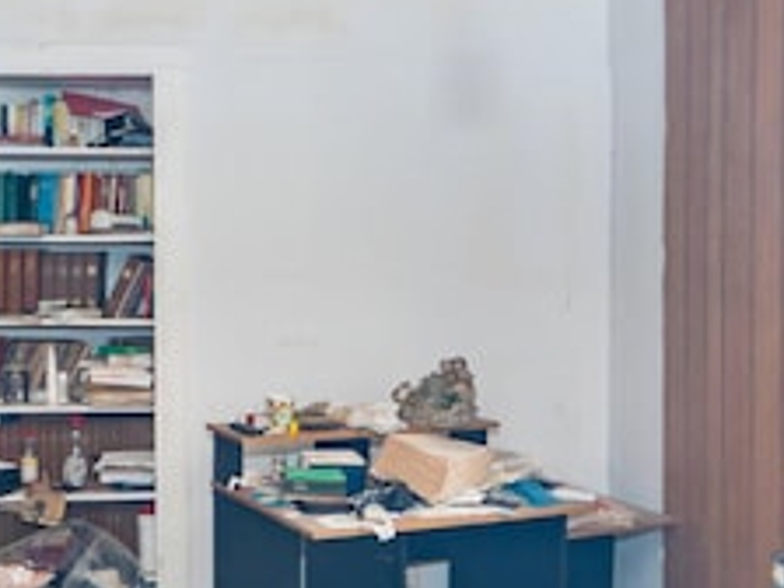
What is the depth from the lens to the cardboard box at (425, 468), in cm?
367.2
